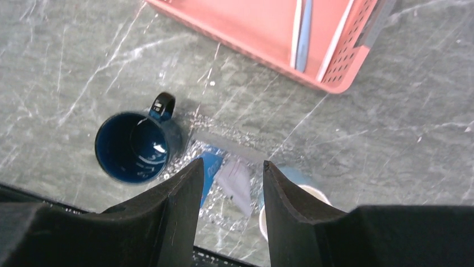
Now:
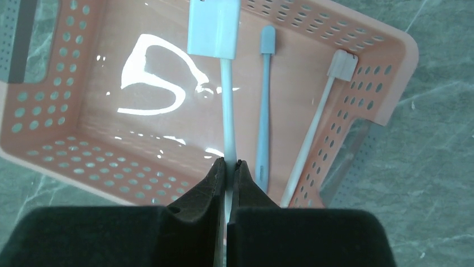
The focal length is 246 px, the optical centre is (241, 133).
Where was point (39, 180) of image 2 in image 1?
[113, 51]
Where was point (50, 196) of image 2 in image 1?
[119, 66]
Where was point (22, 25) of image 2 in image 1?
out of view
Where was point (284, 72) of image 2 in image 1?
out of view
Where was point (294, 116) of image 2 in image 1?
[329, 12]
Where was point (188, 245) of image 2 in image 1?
on the gripper
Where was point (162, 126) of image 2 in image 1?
[227, 11]
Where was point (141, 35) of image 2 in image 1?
out of view
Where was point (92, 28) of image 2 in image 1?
out of view
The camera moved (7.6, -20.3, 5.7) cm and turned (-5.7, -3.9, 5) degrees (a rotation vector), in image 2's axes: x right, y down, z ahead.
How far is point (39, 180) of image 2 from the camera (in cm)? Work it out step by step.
In image 1: (113, 51)
Lens distortion: small
Without the rotation = (113, 51) rotated by (5.7, 3.9, -5) degrees = (122, 37)
Disparity in y = 37 - 180 = -143 px
Pixels from centre = 37 - 133 = -96 px
Depth = (focal length * move down - pixels from centre * move ahead) / disparity = (246 * (-20.3) - (-96) * 5.7) / (-143) = (-4993.8 - (-547.2)) / (-143) = -4446.6 / (-143) = 31.1 cm
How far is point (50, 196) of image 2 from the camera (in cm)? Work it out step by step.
In image 1: (119, 66)
Lens distortion: small
Without the rotation = (119, 66) rotated by (5.7, 3.9, -5) degrees = (130, 52)
Disparity in y = 52 - 196 = -144 px
Pixels from centre = 52 - 133 = -81 px
Depth = (focal length * move down - pixels from centre * move ahead) / disparity = (246 * (-20.3) - (-81) * 5.7) / (-144) = (-4993.8 - (-461.7)) / (-144) = -4532.1 / (-144) = 31.5 cm
